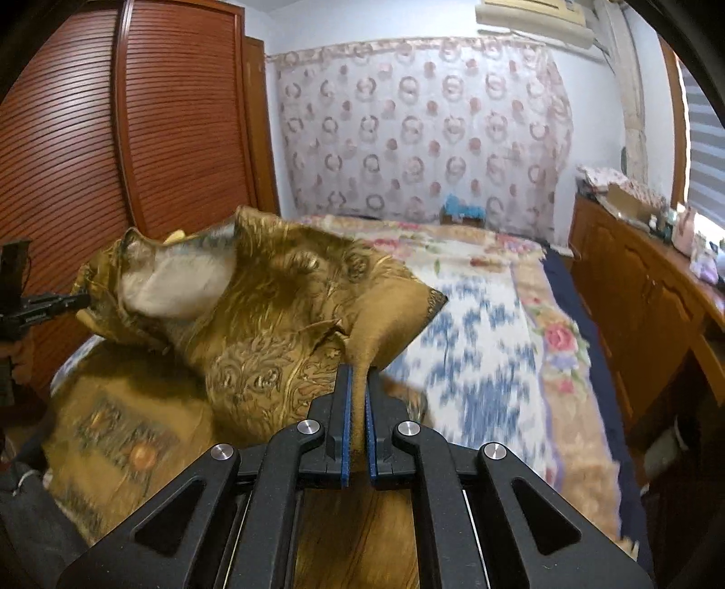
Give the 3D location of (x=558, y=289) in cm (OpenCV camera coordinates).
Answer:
(79.2, -4.2, 87.3)

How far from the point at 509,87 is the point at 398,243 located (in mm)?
1490

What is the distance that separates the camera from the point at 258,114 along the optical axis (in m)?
1.78

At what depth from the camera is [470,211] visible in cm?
179.8

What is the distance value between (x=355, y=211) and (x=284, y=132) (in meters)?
0.95

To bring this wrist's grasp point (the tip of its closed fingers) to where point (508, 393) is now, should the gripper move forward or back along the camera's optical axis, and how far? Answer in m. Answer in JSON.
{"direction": "forward", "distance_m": 0.106}

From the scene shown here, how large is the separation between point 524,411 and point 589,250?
6.033 feet

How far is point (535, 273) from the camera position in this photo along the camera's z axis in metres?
0.98

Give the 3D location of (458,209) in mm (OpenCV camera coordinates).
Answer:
(745, -656, 1844)

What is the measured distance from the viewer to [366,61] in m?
1.52

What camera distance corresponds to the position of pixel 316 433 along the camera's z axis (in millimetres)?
71

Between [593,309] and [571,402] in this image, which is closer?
[571,402]

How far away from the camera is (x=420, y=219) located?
6.835 ft

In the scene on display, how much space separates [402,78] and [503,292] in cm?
196.7

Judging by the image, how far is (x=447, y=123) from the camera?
1.63 metres

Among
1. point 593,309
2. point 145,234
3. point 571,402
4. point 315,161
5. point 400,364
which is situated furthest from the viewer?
point 315,161

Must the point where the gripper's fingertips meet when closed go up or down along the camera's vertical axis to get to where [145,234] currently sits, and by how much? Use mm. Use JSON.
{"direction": "up", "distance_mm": 282}

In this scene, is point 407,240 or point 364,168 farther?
point 364,168

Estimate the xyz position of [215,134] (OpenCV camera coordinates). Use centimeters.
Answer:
(-65.3, -77.5, 102.1)

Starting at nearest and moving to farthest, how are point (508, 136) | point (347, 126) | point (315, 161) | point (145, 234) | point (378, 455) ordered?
1. point (378, 455)
2. point (145, 234)
3. point (508, 136)
4. point (347, 126)
5. point (315, 161)

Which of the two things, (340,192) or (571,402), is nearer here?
(571,402)

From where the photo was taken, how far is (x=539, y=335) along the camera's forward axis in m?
0.67

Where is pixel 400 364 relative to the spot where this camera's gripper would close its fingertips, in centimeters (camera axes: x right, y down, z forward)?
(4.7, 3.2, 15.8)

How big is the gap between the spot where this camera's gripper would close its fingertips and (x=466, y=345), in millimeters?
215

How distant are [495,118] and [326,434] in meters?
2.15

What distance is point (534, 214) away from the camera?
5.515 ft

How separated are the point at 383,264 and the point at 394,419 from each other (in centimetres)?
8.6
